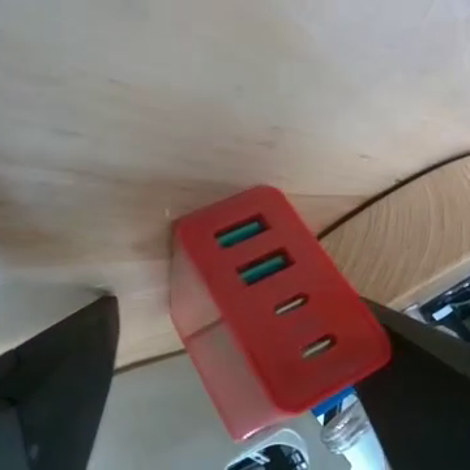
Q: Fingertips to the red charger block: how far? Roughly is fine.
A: 3 centimetres
